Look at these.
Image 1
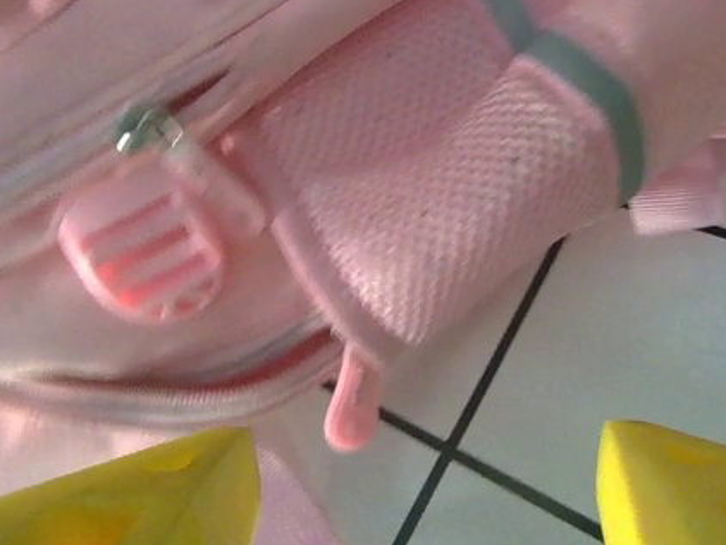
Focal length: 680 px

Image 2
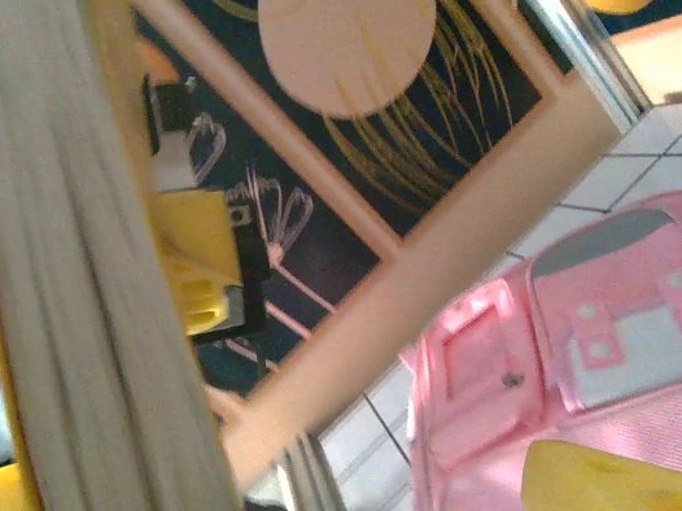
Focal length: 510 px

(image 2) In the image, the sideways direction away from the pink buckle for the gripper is left.
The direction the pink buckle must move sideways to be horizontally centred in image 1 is right.
